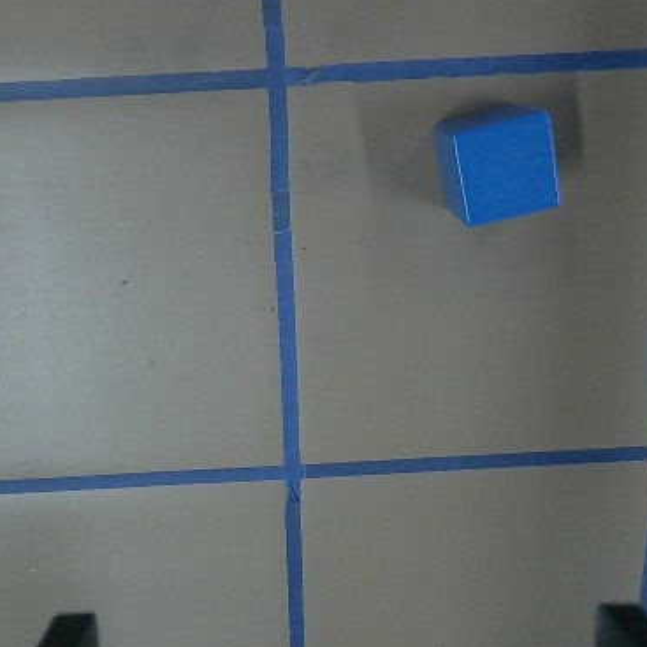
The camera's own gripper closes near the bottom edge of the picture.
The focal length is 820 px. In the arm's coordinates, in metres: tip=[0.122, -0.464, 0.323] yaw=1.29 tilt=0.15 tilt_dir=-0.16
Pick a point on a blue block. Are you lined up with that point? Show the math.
Blue block: at (498, 152)
Spot straight below the gripper: (291, 285)
Error right in the picture ≈ 0.103 m
Error up in the picture ≈ 0.076 m
Picture right, in the arm's axes = (cos(yaw), sin(yaw)) = (cos(1.29), sin(1.29)) = (0.277, 0.961)
Picture up, in the arm's axes = (-sin(yaw), cos(yaw)) = (-0.961, 0.277)
Move = error right * picture right + error up * picture up = 0.103 * (0.277, 0.961) + 0.076 * (-0.961, 0.277) = (-0.045, 0.120) m
Goal = tip + move = (0.122, -0.464) + (-0.045, 0.120) = (0.077, -0.344) m
Distance to move = sqrt((-0.045)^2 + 0.120^2) = 0.128 m
Lined up (within 0.02 m)? 0.128 >= 0.02, so no
